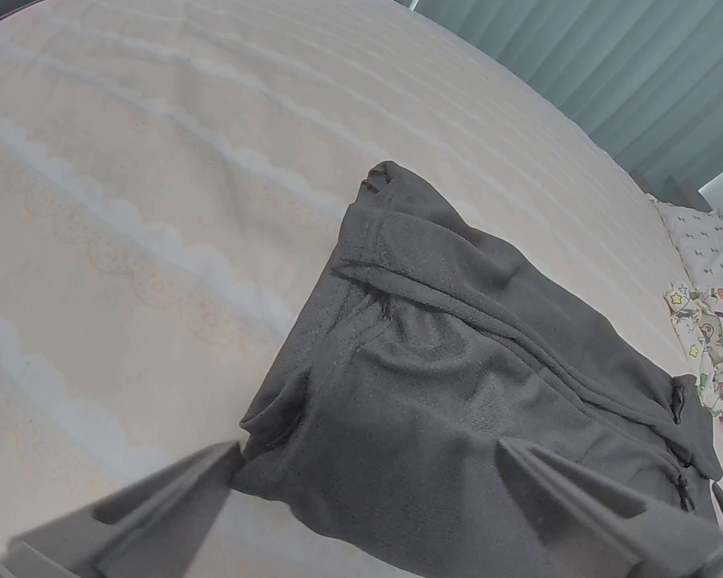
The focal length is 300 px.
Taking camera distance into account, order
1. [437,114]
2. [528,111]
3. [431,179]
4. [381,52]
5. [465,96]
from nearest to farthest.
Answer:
[431,179] → [437,114] → [381,52] → [465,96] → [528,111]

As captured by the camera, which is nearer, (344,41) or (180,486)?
(180,486)

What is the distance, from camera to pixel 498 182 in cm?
27.7

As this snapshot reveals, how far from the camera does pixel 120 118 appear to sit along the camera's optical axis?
0.14 m

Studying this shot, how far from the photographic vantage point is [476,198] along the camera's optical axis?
24.0cm

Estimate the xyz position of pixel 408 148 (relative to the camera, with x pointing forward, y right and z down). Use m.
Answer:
(0.237, 0.039, -0.120)

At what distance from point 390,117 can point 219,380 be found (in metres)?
0.26

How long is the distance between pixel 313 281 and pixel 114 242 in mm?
95

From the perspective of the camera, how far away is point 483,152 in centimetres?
30.1

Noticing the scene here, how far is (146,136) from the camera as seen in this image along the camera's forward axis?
0.463 feet

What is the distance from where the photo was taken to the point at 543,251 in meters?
0.25

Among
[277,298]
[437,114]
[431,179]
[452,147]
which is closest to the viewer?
[277,298]

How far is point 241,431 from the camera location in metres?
0.10

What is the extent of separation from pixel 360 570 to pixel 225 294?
0.396 ft

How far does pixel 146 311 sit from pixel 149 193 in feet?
0.21

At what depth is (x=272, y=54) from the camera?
9.62 inches

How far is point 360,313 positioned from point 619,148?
1.84m

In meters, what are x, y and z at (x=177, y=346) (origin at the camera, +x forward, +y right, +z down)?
(0.101, -0.070, 0.021)

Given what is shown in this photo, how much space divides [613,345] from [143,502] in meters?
0.31

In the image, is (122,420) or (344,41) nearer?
(122,420)

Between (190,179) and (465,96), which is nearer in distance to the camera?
(190,179)

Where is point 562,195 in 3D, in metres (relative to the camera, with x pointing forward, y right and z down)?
(0.352, 0.277, -0.132)

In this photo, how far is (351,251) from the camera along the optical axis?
5.33 inches
